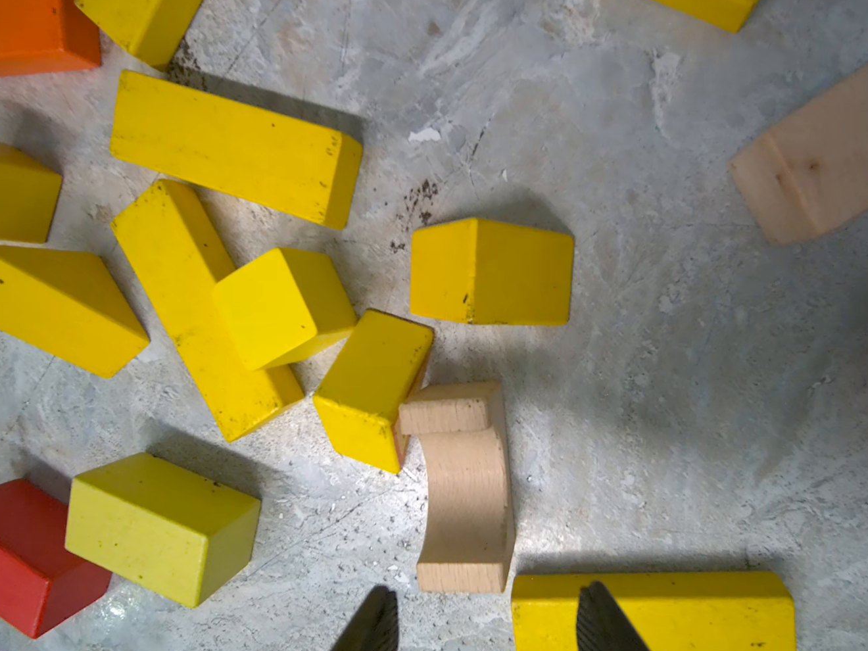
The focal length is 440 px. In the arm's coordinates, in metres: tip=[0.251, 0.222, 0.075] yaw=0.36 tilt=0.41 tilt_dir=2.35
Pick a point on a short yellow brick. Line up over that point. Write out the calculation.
Short yellow brick: pixel (371, 380)
Where the gripper would land: (506, 493)
Gap right in the picture: about -0.046 m
Gap up in the picture: about 0.038 m
Picture right, in the arm's axes = (cos(yaw), sin(yaw)) = (cos(0.36), sin(0.36)) = (0.936, 0.352)
Picture up, in the arm's axes = (-sin(yaw), cos(yaw)) = (-0.352, 0.936)
Move = gap right * picture right + gap up * picture up = -0.046 * (0.936, 0.352) + 0.038 * (-0.352, 0.936) = (-0.056, 0.019) m
New position = tip + move = (0.251, 0.222) + (-0.056, 0.019) = (0.195, 0.241) m
Distance to move = sqrt((-0.056)^2 + 0.019^2) = 0.059 m
Lined up before the move (within 0.02 m)? 0.059 >= 0.02, so no
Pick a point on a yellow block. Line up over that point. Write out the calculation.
Yellow block: pixel (249, 152)
Where the gripper would land: (506, 493)
Gap right in the picture: about -0.090 m
Gap up in the picture: about 0.110 m
Picture right, in the arm's axes = (cos(yaw), sin(yaw)) = (cos(0.36), sin(0.36)) = (0.936, 0.352)
Picture up, in the arm's axes = (-sin(yaw), cos(yaw)) = (-0.352, 0.936)
Move = gap right * picture right + gap up * picture up = -0.090 * (0.936, 0.352) + 0.110 * (-0.352, 0.936) = (-0.123, 0.071) m
New position = tip + move = (0.251, 0.222) + (-0.123, 0.071) = (0.128, 0.293) m
Distance to move = sqrt((-0.123)^2 + 0.071^2) = 0.142 m
Lined up before the move (within 0.02 m)? 0.142 >= 0.02, so no
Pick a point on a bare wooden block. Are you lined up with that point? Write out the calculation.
Bare wooden block: pixel (845, 152)
Where the gripper would land: (506, 493)
Gap right in the picture: about 0.086 m
Gap up in the picture: about 0.098 m
Picture right, in the arm's axes = (cos(yaw), sin(yaw)) = (cos(0.36), sin(0.36)) = (0.936, 0.352)
Picture up, in the arm's axes = (-sin(yaw), cos(yaw)) = (-0.352, 0.936)
Move = gap right * picture right + gap up * picture up = 0.086 * (0.936, 0.352) + 0.098 * (-0.352, 0.936) = (0.046, 0.122) m
New position = tip + move = (0.251, 0.222) + (0.046, 0.122) = (0.297, 0.344) m
Distance to move = sqrt(0.046^2 + 0.122^2) = 0.130 m
Lined up (within 0.02 m)? 0.130 >= 0.02, so no
